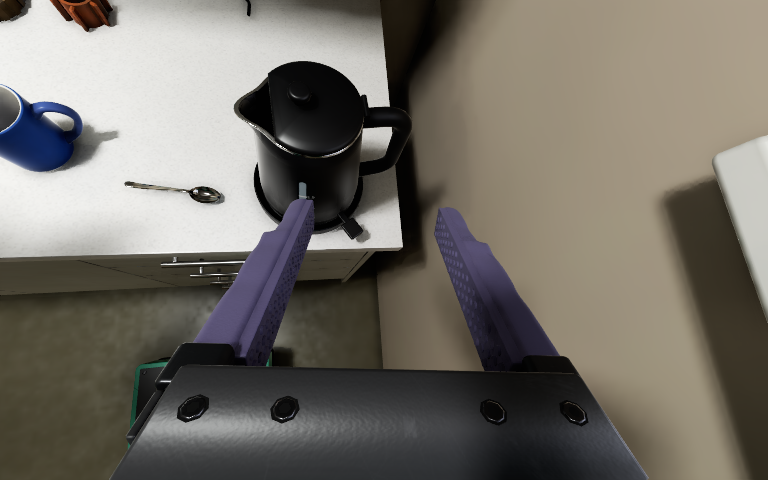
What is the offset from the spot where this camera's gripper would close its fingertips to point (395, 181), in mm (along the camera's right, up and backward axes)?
(26, 99, -420)

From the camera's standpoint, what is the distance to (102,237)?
453 mm

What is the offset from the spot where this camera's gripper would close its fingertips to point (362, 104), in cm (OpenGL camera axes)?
(-2.0, 14.4, -18.9)

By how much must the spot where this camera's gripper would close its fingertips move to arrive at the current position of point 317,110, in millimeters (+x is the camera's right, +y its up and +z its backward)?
(-68, 128, -166)

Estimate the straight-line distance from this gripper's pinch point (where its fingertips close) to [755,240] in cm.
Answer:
22.6

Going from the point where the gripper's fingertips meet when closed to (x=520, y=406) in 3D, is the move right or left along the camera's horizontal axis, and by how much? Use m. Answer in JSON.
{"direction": "right", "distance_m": 0.030}

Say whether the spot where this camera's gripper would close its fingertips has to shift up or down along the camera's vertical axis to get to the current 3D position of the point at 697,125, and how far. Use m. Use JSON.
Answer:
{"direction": "up", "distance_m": 0.083}

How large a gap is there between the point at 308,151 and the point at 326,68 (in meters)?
0.11

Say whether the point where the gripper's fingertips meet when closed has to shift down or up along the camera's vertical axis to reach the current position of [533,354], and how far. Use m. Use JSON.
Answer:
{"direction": "down", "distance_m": 0.042}

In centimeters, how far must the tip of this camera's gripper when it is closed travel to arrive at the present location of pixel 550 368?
11.1

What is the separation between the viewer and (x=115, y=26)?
0.54m

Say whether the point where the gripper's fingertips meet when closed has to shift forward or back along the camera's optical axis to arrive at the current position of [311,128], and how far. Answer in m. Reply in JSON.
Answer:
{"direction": "forward", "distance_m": 0.161}

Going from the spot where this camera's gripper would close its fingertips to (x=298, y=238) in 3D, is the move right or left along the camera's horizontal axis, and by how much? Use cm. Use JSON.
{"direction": "left", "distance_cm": 3.1}

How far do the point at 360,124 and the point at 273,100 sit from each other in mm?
95

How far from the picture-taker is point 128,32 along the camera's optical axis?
537 mm

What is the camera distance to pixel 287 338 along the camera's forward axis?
131.1cm

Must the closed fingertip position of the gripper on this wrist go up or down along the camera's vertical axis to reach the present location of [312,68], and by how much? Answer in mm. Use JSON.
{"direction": "up", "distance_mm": 181}

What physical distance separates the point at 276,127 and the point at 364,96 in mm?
108

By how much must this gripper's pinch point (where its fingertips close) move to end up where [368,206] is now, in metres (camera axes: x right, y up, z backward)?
(-0.024, 0.049, -0.394)

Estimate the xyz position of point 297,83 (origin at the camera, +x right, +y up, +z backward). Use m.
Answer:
(-0.088, 0.160, -0.316)
